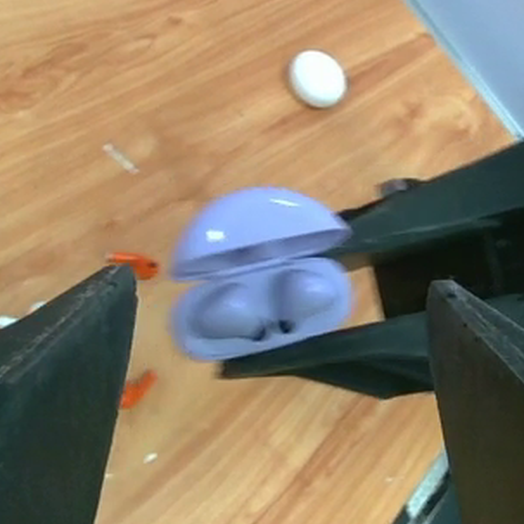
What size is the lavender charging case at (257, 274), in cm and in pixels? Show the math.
Real span ≈ 4.7 cm
Opposite edges: (172, 274), (346, 274)
Apparent span = 346 − 172 = 174 px
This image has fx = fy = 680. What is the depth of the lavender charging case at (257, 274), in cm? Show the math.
Depth = focal length × real span ÷ apparent span = 680 × 4.7 ÷ 174 = 18.4 cm
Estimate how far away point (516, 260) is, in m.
0.211
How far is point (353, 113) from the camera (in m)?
0.577
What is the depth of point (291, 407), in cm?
43.1
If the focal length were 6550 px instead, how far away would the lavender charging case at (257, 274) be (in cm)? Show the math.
Depth = focal length × real span ÷ apparent span = 6550 × 4.7 ÷ 174 = 176.9 cm
